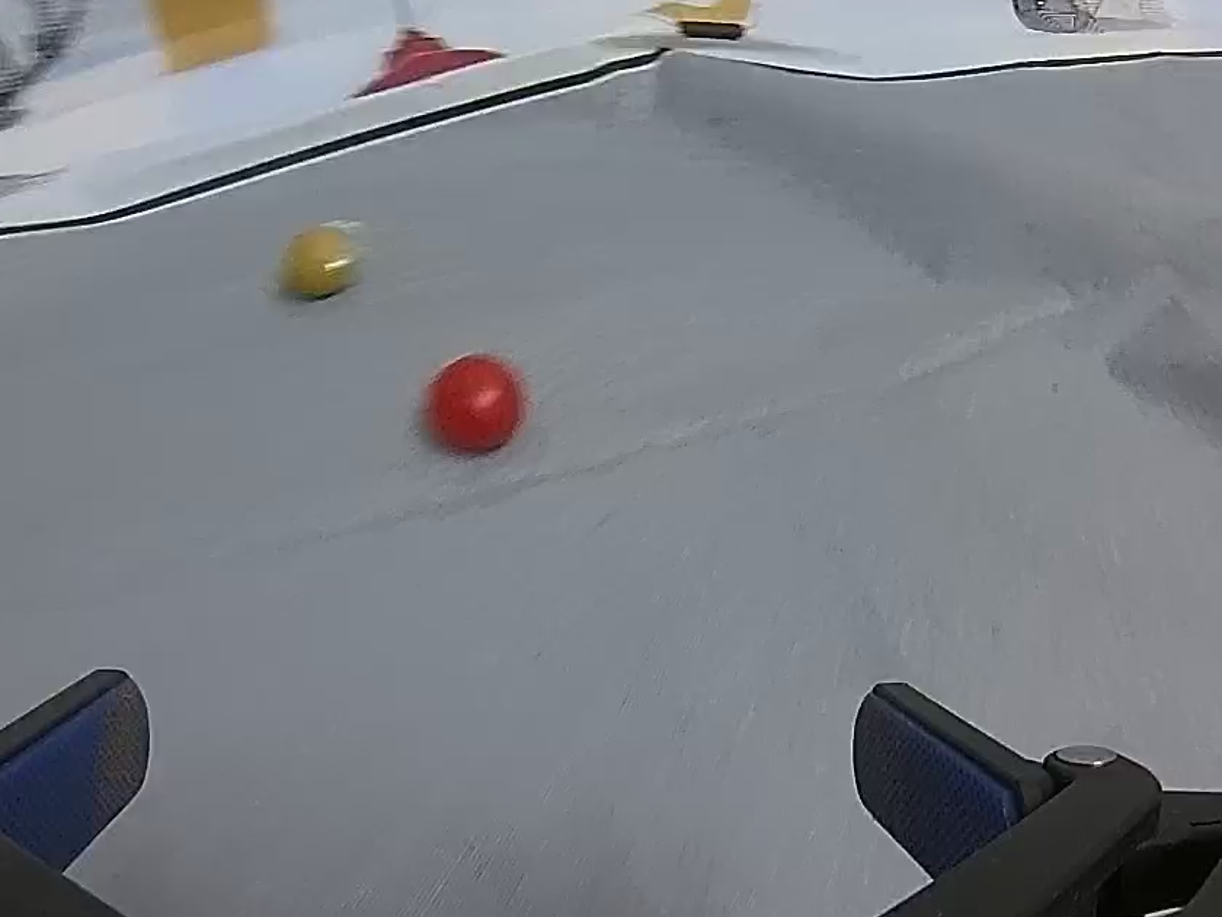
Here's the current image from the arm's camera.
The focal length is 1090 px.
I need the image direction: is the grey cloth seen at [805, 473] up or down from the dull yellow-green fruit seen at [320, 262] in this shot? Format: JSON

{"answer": "down"}

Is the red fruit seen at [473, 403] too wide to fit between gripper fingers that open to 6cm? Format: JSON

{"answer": false}

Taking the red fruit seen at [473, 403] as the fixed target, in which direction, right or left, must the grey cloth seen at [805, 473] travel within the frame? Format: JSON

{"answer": "left"}

